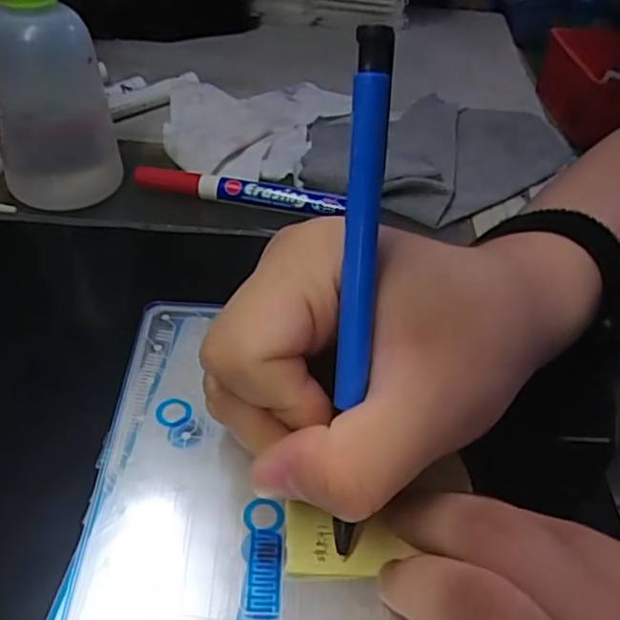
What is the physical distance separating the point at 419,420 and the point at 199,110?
358mm

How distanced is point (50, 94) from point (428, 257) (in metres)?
0.266

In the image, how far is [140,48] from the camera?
565 mm

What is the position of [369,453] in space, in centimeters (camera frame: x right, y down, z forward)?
(1.4, 3.4, 14.8)

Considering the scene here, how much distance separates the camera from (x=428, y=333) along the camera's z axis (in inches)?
6.39

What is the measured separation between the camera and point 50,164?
0.374m

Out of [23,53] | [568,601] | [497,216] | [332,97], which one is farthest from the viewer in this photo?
[332,97]

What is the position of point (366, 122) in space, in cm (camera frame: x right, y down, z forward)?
(1.3, -4.4, 14.5)

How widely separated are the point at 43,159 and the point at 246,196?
0.122m

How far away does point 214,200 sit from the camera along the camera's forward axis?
0.382 m

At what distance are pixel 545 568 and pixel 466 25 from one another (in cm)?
65.2

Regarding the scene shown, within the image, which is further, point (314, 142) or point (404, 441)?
point (314, 142)

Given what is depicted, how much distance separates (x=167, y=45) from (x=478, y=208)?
344mm

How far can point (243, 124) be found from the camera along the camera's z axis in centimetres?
45.4

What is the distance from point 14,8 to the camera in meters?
0.308

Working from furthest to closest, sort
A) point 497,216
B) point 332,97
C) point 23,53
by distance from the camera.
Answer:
point 332,97 > point 497,216 > point 23,53

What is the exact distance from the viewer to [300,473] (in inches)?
6.04

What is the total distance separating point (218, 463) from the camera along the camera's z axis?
201 millimetres

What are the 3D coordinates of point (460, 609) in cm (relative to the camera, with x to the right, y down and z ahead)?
(3.2, 6.4, 13.3)

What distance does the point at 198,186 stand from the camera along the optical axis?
0.380 meters

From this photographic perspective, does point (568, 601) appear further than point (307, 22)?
No

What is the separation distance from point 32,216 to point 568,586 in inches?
13.21

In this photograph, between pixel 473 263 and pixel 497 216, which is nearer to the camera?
pixel 473 263
